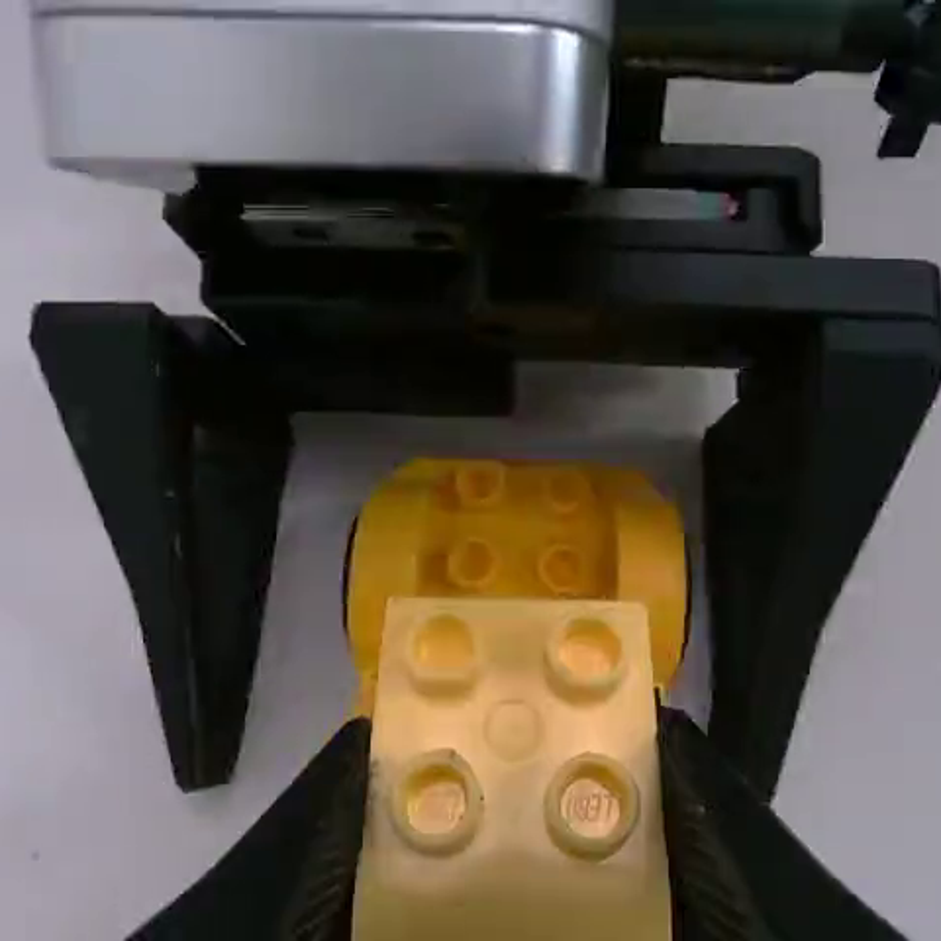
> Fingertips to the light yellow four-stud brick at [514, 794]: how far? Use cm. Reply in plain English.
Around 1.2 cm to the light yellow four-stud brick at [514, 794].
